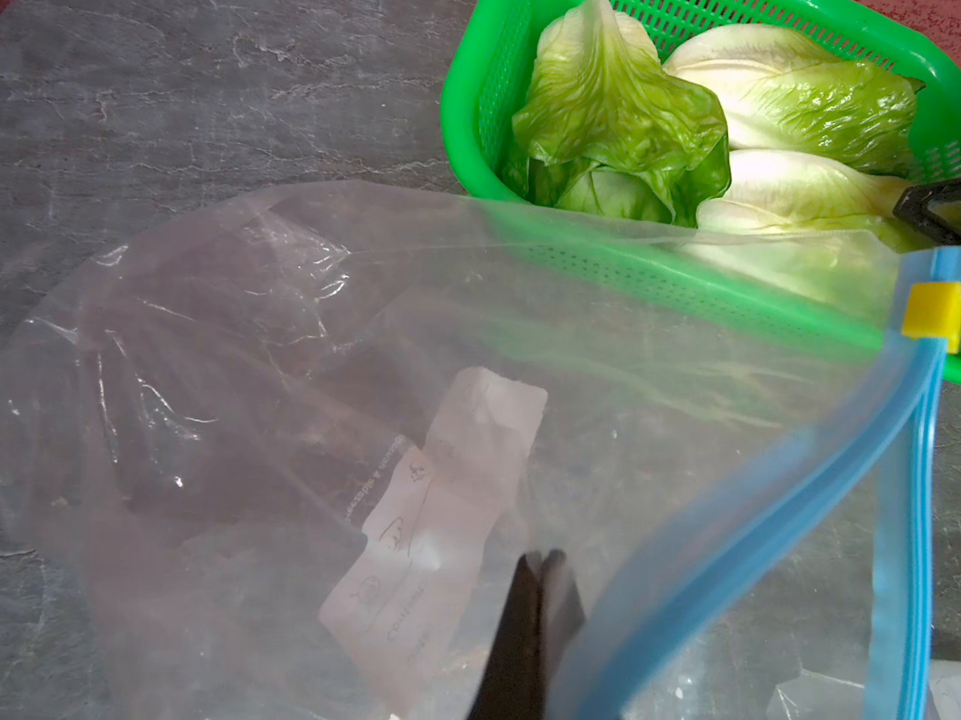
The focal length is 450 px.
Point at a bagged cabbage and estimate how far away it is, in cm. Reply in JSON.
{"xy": [620, 144], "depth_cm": 23.0}
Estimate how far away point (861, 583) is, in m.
0.299
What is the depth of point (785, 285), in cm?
26.3
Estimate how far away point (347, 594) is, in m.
0.229
